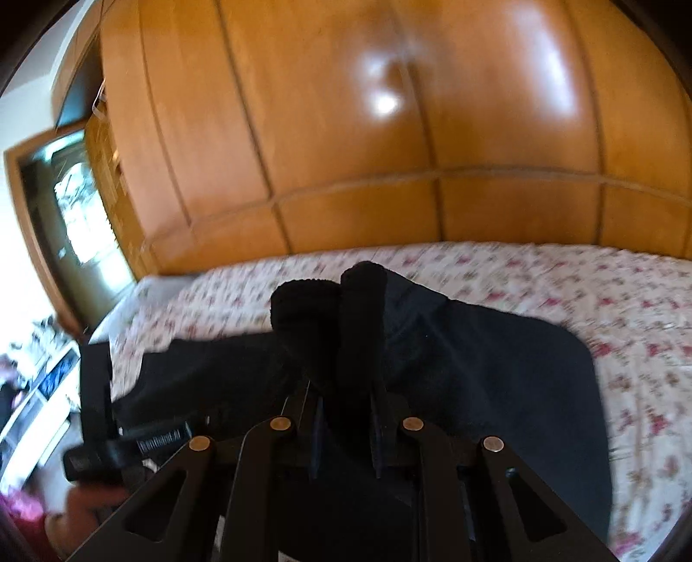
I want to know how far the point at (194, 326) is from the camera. It's about 49.3 centimetres away.
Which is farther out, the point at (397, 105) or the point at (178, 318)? I think the point at (178, 318).
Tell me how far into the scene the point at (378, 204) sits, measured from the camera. Estimated at 54.3 centimetres.
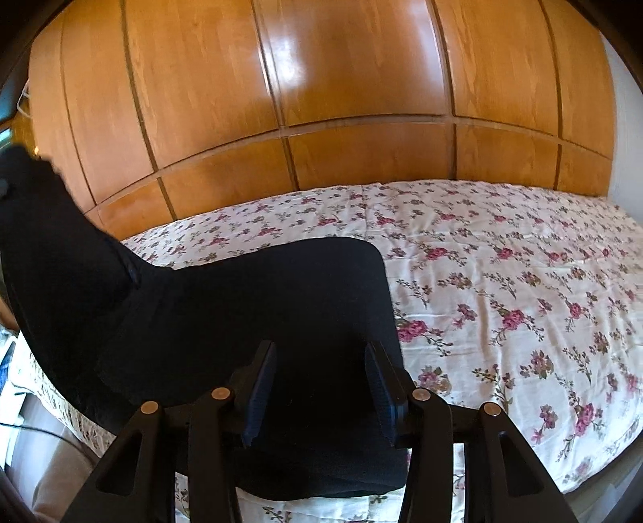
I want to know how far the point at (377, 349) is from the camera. It's about 11.1 centimetres away.
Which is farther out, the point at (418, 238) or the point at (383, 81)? I think the point at (383, 81).
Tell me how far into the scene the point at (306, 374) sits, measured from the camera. Estimated at 13.8 centimetres.
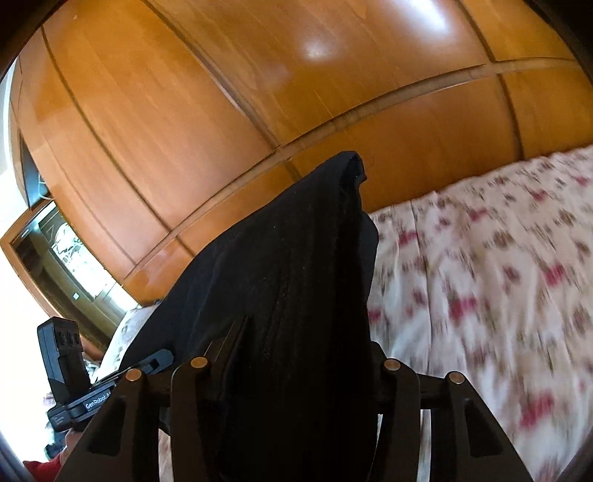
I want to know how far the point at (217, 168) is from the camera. It's about 39.0 centimetres away.
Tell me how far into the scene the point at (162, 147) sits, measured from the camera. Estimated at 37.5 centimetres.
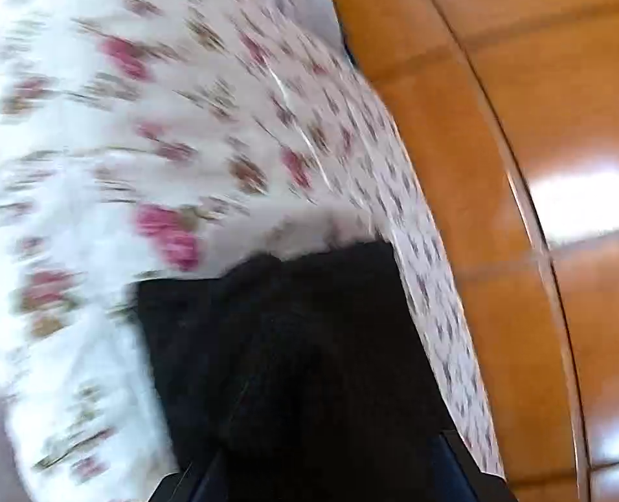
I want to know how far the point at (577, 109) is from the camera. It's about 50.5 centimetres away.
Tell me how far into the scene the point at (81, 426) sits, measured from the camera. Estimated at 10.3 centimetres.
